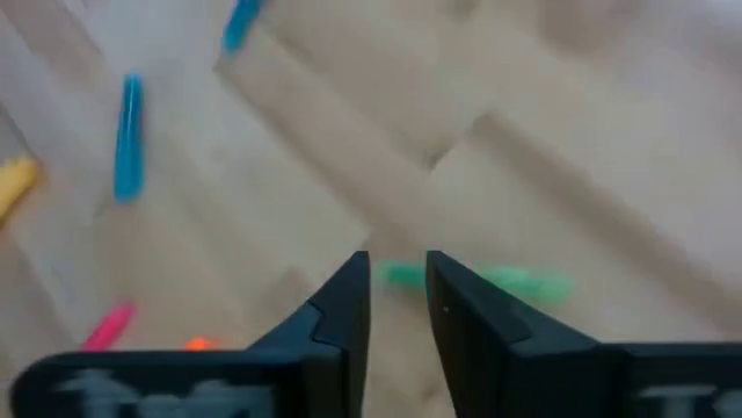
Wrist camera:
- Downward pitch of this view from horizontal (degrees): 73
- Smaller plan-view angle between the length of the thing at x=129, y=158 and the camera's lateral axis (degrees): 88
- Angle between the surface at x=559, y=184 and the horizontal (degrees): 0
